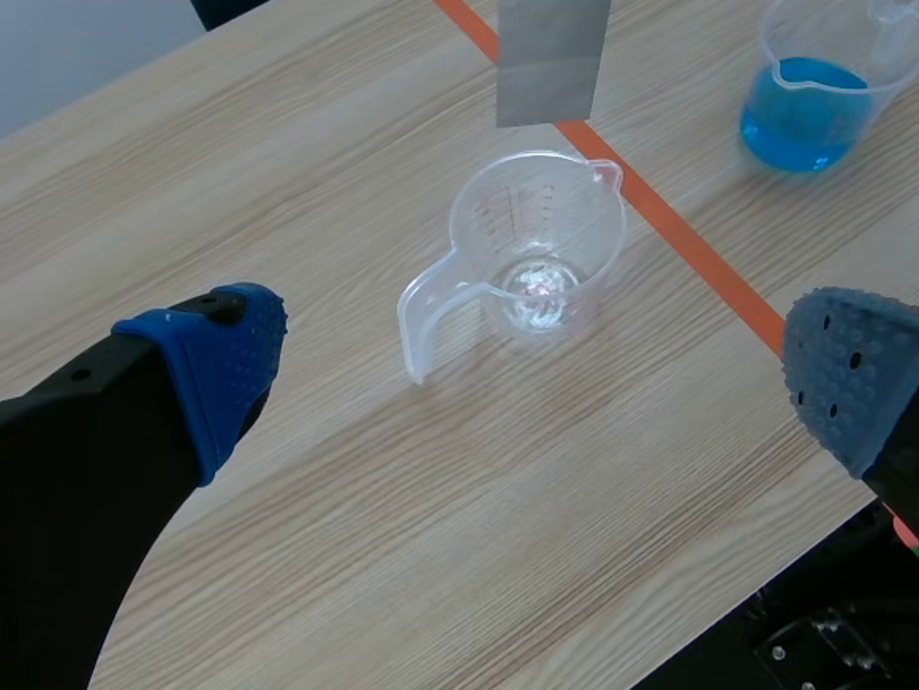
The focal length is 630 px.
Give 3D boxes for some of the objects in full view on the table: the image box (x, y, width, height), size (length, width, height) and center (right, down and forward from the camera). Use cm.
clear plastic measuring cup: [399, 152, 227, 231], [13.3, 9.2, 9.0], [2.9, -4.4, 36.6] cm

